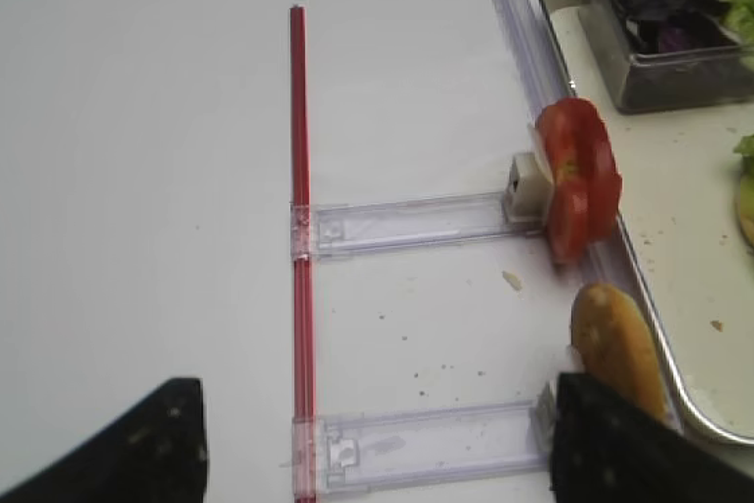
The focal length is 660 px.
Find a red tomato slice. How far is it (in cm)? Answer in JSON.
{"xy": [567, 226], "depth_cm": 34.5}
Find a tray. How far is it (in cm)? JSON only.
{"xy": [729, 319], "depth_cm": 35.8}
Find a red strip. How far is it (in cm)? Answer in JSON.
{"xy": [304, 353], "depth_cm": 36.4}
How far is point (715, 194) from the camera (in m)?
0.405
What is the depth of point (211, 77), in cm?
49.4
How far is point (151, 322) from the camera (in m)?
0.380
